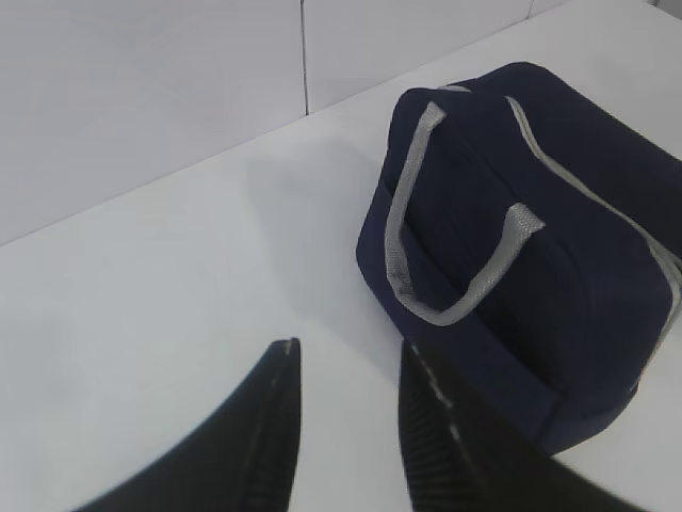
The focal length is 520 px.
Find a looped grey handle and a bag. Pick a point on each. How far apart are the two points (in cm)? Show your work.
Looped grey handle: pixel (522, 223), depth ≈ 29.0 cm
Bag: pixel (519, 244), depth ≈ 29.2 cm
Difference across the image ≈ 1.2 cm
Depth difference = 29.2 − 29.0 = 0.2 cm
Straight-line distance = √(difference across the image² + depth difference²) = √(1.2² + 0.2²) = 1.2 cm
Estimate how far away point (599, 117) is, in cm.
35.4
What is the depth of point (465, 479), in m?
0.067
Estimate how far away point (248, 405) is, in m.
0.087
